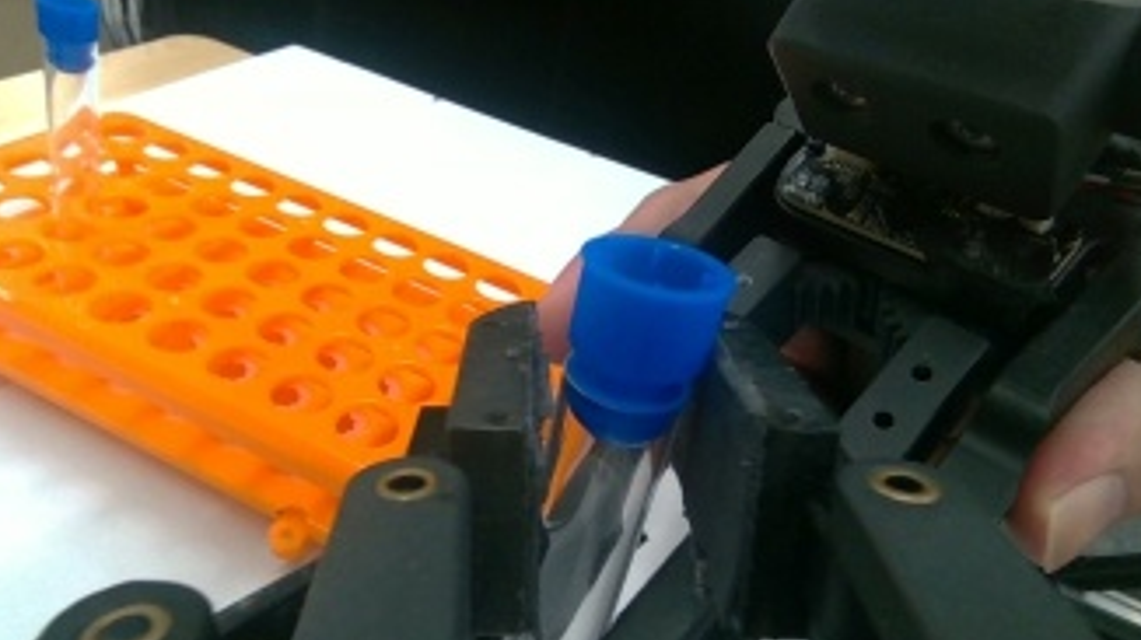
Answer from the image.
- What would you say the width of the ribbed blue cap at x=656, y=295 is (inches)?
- It's about 0.6 inches across.
